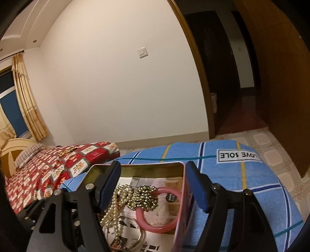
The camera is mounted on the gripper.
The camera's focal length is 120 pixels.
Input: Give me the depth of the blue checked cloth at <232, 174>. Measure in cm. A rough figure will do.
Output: 14 cm
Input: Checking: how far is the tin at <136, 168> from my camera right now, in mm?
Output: 196 mm
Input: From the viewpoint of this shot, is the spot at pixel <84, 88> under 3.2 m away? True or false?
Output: True
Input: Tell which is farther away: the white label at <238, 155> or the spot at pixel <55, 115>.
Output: The spot at pixel <55, 115>
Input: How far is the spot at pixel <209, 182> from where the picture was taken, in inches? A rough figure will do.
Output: 3 in
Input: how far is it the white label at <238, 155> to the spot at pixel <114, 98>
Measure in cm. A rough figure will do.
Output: 131 cm
